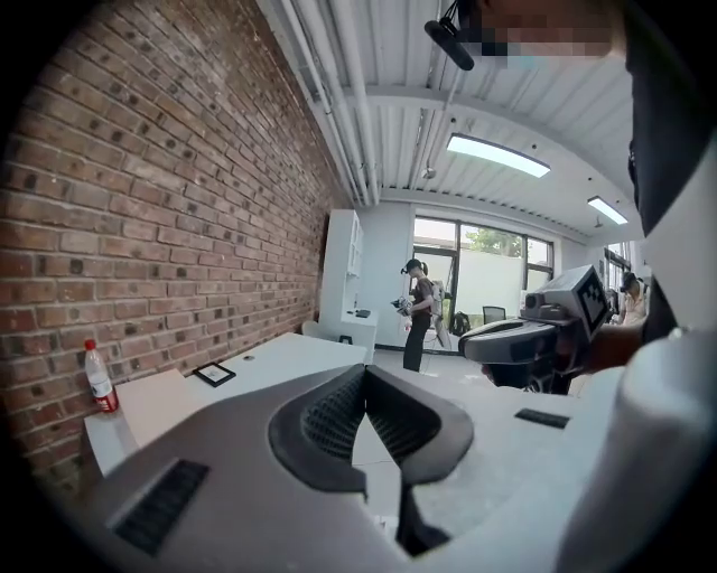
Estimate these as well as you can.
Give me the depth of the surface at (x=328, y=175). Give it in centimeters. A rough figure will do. 163cm
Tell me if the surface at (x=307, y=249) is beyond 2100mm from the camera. No
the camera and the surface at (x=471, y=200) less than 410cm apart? Yes
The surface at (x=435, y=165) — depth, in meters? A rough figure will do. 2.06m
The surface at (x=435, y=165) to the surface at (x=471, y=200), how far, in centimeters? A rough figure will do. 126cm
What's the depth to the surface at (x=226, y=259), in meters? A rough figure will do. 0.63m
